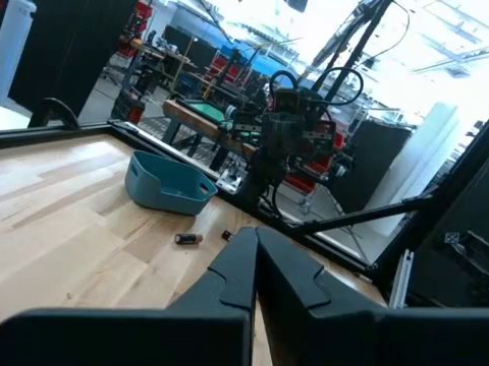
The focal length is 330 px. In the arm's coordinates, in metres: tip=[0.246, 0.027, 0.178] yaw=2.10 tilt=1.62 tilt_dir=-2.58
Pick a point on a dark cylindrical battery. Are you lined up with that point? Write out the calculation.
Dark cylindrical battery: at (183, 239)
Going straight down, the gripper lands: below the image
Error right in the image ≈ 0.010 m
Error up in the image ≈ 0.358 m
Image right, in the arm's axes = (cos(yaw), sin(yaw)) = (cos(2.10), sin(2.10)) = (-0.505, 0.863)
Image up, in the arm's axes = (-sin(yaw), cos(yaw)) = (-0.863, -0.505)
Move = error right * image right + error up * image up = 0.010 * (-0.505, 0.863) + 0.358 * (-0.863, -0.505) = (-0.314, -0.172) m
Target = tip + move = (0.246, 0.027) + (-0.314, -0.172) = (-0.068, -0.145) m
Length of the move = sqrt((-0.314)^2 + (-0.172)^2) = 0.358 m
Lined up (within 0.02 m)? 0.358 >= 0.02, so no
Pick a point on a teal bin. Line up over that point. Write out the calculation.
Teal bin: at (155, 186)
Going straight down, the gripper lands: below the image
Error right in the image ≈ -0.066 m
Error up in the image ≈ 0.402 m
Image right, in the arm's axes = (cos(yaw), sin(yaw)) = (cos(2.10), sin(2.10)) = (-0.505, 0.863)
Image up, in the arm's axes = (-sin(yaw), cos(yaw)) = (-0.863, -0.505)
Move = error right * image right + error up * image up = -0.066 * (-0.505, 0.863) + 0.402 * (-0.863, -0.505) = (-0.314, -0.260) m
Target = tip + move = (0.246, 0.027) + (-0.314, -0.260) = (-0.068, -0.233) m
Length of the move = sqrt((-0.314)^2 + (-0.260)^2) = 0.408 m
Already lined up (within 0.02 m)? 0.408 >= 0.02, so no
